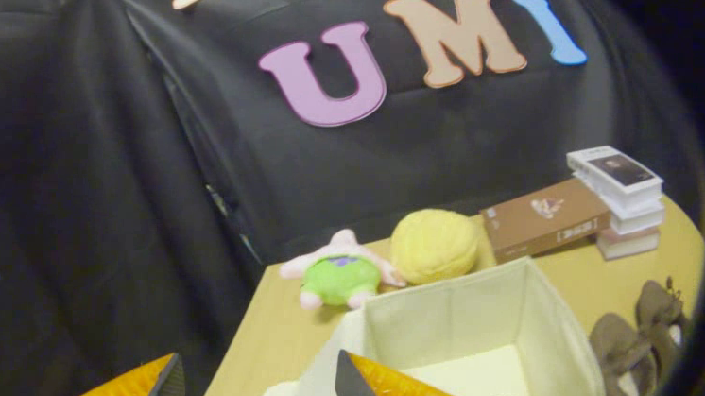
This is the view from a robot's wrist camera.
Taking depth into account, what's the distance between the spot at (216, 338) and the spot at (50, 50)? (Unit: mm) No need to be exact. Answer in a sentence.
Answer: From the spot at (216, 338) to the spot at (50, 50) it is 1101 mm.
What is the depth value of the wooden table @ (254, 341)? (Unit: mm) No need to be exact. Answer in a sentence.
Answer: Relative to the camera, the wooden table @ (254, 341) sits at a depth of 469 mm.
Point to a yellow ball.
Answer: (434, 244)
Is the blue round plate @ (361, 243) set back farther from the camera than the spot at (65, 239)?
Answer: This photo doesn't show any blue round plate.
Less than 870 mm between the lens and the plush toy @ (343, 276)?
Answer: Yes
